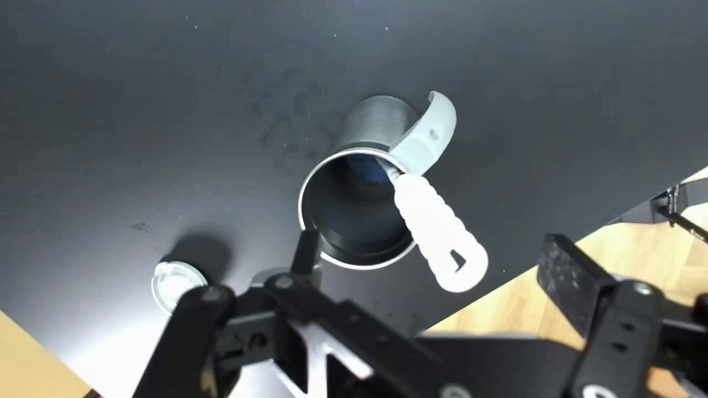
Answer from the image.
depth from camera for the small whitish disc
Report lengths in centimetres. Number only.
Answer:
57.2
what's the real distance pixel (4, 359) to pixel (681, 212)
Report lengths in centimetres. Number only.
Answer:
204.1
Where in the image do you see the pale side handle, and how far from the camera (in centimetres)?
Answer:
(425, 141), 25.6cm
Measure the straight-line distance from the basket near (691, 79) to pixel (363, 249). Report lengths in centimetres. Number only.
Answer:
No basket in this image
